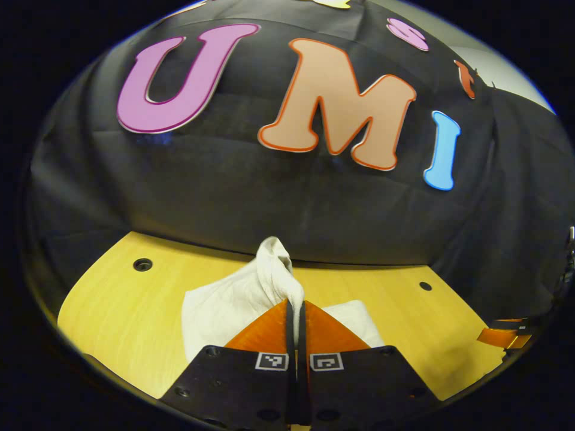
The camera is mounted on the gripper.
<question>What's the depth of the spot at (313,354) in this frame?
A: 5.6 inches
B: 2.7 inches
C: 1.3 inches</question>
<answer>B</answer>
<question>I want to know how far the spot at (387,120) is from the camera.
A: 2.7 inches
B: 12.5 inches
C: 26.9 inches
D: 5.8 inches</question>
<answer>B</answer>
<question>Estimate the real-world distance between the spot at (387,120) and the black cloth wall at (300,198).
A: 5.3 inches
B: 21.7 inches
C: 10.8 inches</question>
<answer>C</answer>
<question>Which is farther away in this picture, the black cloth wall at (300,198) or the spot at (378,276)?
A: the black cloth wall at (300,198)
B: the spot at (378,276)</question>
<answer>B</answer>
